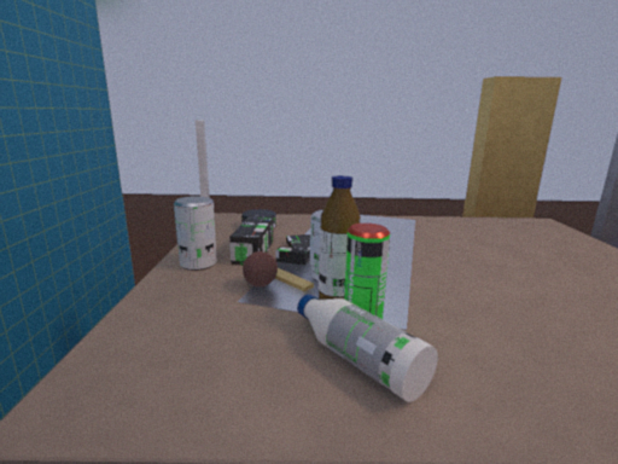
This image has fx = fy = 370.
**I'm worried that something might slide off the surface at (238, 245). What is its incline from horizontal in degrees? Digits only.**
90

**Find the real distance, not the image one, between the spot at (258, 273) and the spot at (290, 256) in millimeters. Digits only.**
129

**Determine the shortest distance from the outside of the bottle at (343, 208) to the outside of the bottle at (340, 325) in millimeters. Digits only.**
48

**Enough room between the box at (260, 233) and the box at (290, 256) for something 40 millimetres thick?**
no

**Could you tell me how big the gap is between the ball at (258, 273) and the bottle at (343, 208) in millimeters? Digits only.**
70

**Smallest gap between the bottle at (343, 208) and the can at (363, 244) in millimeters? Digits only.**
24

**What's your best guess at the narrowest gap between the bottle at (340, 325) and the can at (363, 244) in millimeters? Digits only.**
6

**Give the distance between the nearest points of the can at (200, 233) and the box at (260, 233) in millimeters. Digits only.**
27

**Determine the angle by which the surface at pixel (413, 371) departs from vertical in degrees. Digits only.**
1

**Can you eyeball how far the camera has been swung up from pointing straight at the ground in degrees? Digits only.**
72

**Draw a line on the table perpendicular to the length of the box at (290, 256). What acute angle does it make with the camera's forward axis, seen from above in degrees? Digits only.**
15

